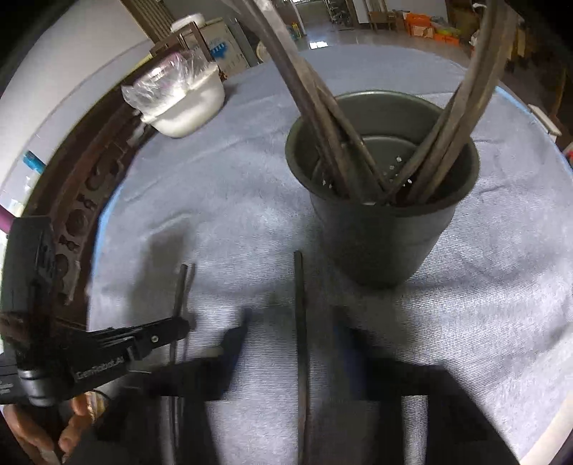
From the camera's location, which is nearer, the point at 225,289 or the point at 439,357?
the point at 439,357

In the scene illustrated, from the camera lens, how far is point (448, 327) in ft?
0.404

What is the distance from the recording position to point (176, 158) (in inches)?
12.98

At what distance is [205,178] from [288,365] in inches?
9.78

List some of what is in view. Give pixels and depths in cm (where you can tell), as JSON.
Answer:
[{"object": "bowl", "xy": [186, 107], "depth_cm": 29.4}, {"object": "cup", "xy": [383, 200]}]

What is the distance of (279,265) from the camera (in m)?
0.187

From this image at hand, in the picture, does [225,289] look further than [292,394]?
Yes

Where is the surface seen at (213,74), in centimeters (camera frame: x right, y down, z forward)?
(-14.0, -32.9, 29.0)

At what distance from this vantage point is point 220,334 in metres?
0.178

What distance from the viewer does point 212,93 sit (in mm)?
314

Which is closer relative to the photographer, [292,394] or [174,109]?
[292,394]

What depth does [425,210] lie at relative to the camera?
62 mm

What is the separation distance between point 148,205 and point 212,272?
0.203 meters

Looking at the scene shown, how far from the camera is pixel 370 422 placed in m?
0.114

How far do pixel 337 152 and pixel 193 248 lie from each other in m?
0.186

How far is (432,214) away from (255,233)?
0.549ft

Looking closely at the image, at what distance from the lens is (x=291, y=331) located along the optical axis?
0.162 meters

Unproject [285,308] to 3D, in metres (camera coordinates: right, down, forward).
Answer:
(-0.002, 0.045, 0.170)
